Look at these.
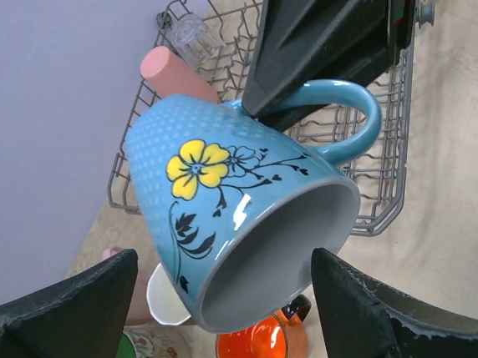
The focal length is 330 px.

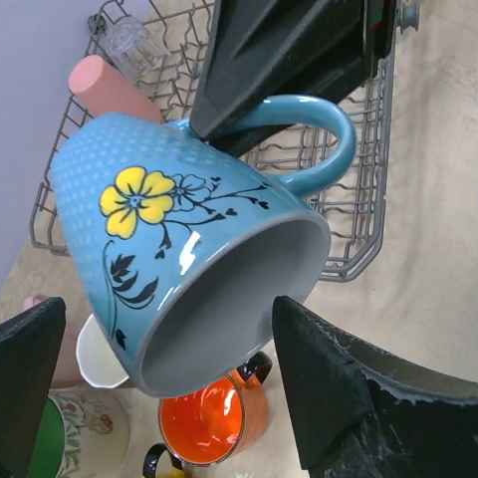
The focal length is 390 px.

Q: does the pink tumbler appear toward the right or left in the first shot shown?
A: left
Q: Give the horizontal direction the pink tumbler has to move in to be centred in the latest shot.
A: right
